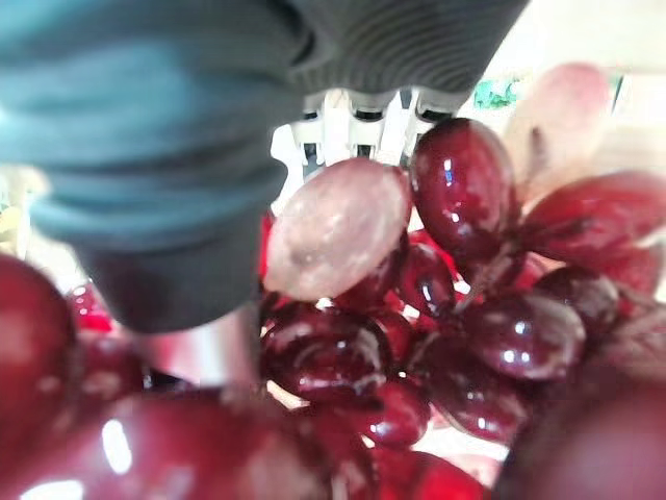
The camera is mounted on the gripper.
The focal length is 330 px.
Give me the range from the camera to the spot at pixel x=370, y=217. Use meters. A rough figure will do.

about 0.09 m

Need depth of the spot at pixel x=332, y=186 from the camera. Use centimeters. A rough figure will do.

about 9 cm

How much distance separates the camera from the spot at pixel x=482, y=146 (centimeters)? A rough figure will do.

about 10 cm

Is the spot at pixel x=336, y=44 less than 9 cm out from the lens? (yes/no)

yes

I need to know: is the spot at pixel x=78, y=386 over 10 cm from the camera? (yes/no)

no

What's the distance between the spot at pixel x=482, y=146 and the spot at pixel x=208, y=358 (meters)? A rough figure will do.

about 0.10 m

